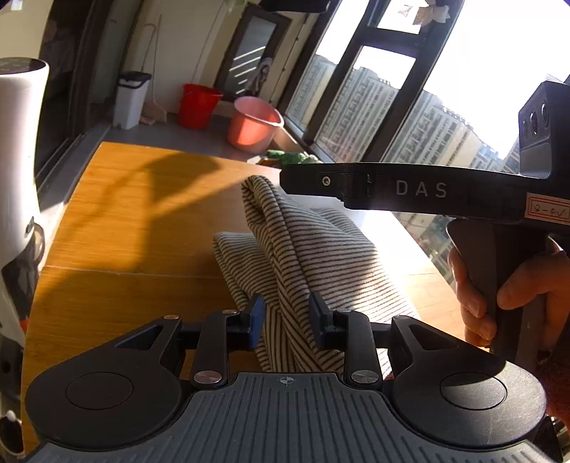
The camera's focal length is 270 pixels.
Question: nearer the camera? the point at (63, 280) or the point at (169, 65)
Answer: Going with the point at (63, 280).

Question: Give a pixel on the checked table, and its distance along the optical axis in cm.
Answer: I can't see the checked table here.

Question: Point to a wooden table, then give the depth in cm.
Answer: (117, 228), 22.2 centimetres

